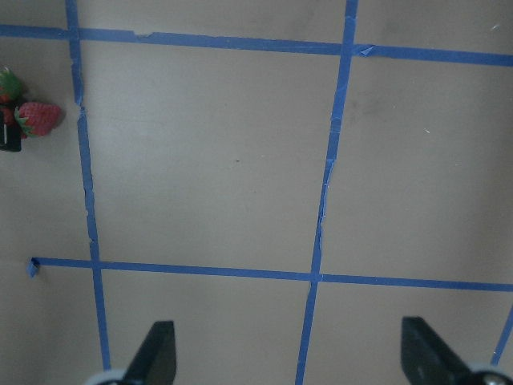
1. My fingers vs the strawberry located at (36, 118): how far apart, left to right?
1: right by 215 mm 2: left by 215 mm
2
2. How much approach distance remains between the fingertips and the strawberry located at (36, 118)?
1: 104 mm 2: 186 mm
2
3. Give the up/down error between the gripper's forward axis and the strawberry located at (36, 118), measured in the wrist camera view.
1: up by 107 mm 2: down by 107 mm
1
